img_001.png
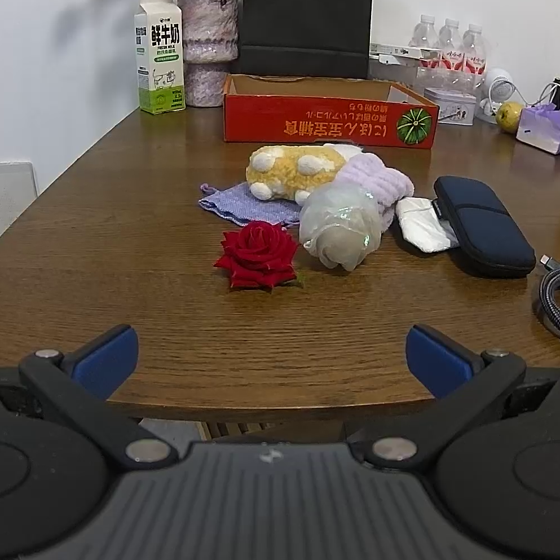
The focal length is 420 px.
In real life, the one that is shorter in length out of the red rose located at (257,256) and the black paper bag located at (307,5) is the red rose.
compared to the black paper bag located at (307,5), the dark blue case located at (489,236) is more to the right in this shot.
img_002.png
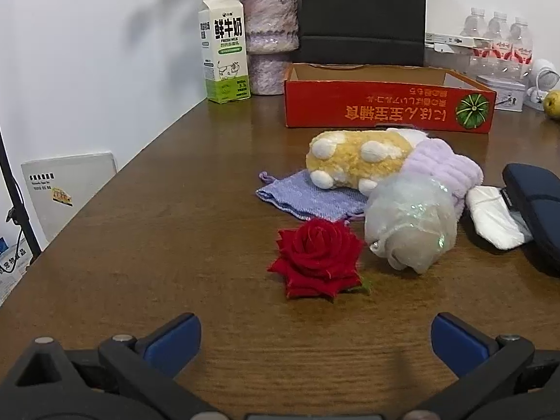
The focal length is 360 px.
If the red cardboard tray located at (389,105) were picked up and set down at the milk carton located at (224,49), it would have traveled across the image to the left.
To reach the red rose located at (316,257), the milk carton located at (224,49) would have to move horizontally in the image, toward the right.
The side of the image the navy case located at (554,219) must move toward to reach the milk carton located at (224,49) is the left.
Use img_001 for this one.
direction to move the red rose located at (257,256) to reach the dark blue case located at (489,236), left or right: right
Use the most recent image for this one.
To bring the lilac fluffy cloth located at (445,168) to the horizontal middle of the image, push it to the left.
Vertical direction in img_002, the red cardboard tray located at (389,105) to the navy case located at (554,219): down.
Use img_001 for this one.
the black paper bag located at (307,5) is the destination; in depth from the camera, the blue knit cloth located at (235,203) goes farther
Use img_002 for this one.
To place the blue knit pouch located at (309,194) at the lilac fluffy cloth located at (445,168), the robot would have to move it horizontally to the right in the image.
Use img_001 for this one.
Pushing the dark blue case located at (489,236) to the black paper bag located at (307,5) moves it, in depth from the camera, farther
